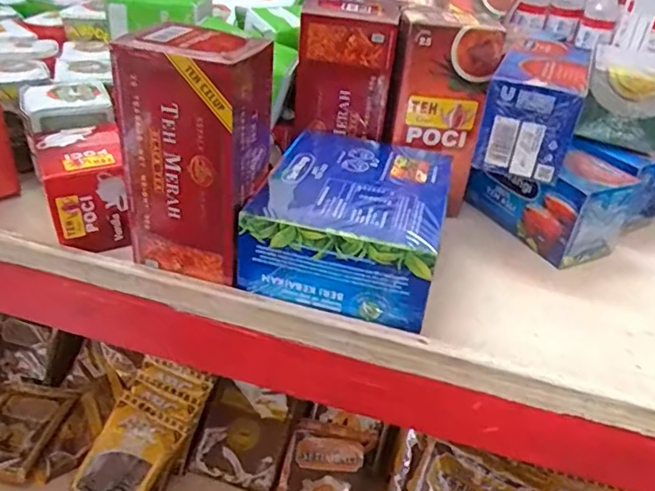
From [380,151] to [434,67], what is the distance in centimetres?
6.5

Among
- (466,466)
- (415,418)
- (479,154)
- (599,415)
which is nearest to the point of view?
(599,415)

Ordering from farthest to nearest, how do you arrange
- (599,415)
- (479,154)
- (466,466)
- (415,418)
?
(466,466), (479,154), (415,418), (599,415)

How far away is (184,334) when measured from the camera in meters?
0.354

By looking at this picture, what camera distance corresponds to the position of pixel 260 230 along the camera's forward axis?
1.005ft

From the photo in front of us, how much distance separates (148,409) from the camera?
69.0cm

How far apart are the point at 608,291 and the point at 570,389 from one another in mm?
115

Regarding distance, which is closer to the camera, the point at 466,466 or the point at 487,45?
the point at 487,45

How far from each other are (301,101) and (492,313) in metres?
0.195

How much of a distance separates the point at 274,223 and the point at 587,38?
28.29 inches

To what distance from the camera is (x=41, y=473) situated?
0.670 m

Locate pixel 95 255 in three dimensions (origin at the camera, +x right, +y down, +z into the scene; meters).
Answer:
(-0.146, 0.006, 0.356)

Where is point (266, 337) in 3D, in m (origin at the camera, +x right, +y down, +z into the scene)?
(-0.036, 0.054, 0.335)

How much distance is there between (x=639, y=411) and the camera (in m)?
0.287

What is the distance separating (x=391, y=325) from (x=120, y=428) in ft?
1.588

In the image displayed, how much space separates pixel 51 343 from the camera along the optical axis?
0.779 meters

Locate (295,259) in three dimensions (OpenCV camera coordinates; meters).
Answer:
(-0.018, 0.007, 0.311)

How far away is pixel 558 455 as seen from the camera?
317mm

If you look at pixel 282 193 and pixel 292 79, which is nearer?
pixel 282 193

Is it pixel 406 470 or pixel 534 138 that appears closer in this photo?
pixel 534 138

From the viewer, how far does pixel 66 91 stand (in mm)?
419

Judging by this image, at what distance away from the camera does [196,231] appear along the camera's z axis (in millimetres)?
318

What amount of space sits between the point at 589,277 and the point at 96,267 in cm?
32.5
